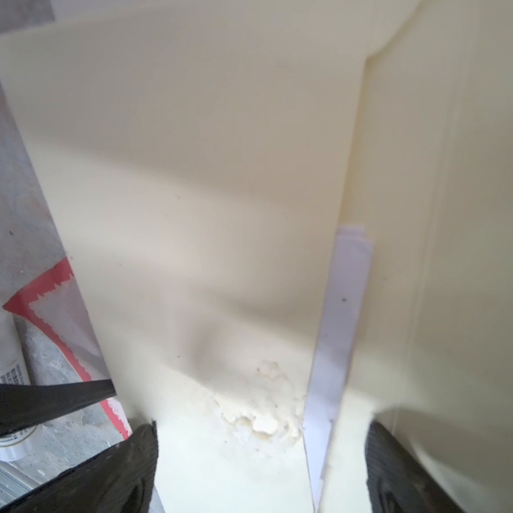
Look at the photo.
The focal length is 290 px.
Exercise: find the lateral displacement from the fingertips to the sheet at column 184, row 111.
Answer: 1.6 cm left.
The sheet at column 184, row 111 — how far ahead of the fingertips along the approach axis?
Answer: 1.9 cm.
What vertical correction in the tool frame aligns the tool tip with the sheet at column 184, row 111?
Answer: 9.0 cm up.
